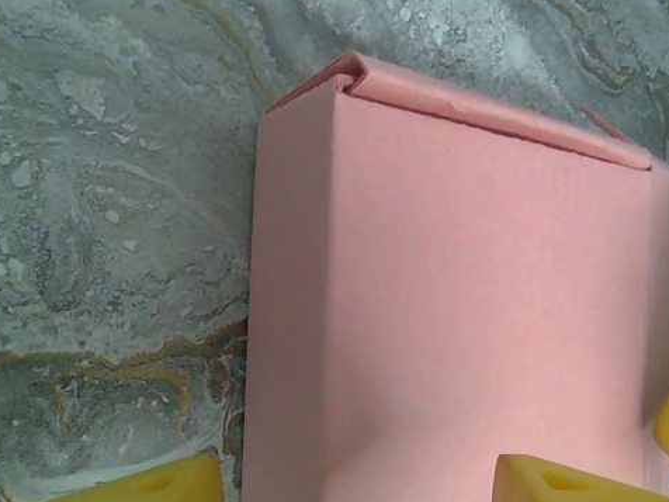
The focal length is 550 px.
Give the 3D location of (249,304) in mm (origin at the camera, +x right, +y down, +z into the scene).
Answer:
(-20, 13, 131)

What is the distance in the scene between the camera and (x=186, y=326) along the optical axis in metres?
0.127

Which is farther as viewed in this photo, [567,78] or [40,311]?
[567,78]

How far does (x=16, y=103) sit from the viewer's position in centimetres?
11.1

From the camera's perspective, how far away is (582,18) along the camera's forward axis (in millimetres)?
206

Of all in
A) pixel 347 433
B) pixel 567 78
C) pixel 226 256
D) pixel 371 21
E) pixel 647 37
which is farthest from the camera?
pixel 647 37

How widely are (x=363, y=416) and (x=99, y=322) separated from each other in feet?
0.195

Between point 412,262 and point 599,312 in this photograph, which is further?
point 599,312

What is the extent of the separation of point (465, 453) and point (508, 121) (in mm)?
72

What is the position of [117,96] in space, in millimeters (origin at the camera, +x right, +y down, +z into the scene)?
(-47, -33, 121)

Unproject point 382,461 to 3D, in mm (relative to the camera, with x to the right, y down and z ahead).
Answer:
(9, 41, 104)

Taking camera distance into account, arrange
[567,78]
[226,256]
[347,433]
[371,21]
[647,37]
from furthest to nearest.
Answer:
[647,37] → [567,78] → [371,21] → [226,256] → [347,433]

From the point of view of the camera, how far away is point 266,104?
0.139 metres

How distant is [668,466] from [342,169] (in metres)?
0.136

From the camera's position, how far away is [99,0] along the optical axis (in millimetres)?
120

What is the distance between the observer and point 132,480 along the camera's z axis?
0.079m

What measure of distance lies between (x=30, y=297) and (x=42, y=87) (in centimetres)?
4.2

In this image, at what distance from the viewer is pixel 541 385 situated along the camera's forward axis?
12.7 centimetres

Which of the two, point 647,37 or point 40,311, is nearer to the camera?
point 40,311

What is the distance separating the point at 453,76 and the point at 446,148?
0.222ft

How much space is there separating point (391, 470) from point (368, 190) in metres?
0.054

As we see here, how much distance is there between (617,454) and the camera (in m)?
0.142

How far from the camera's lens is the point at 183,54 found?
0.423 ft
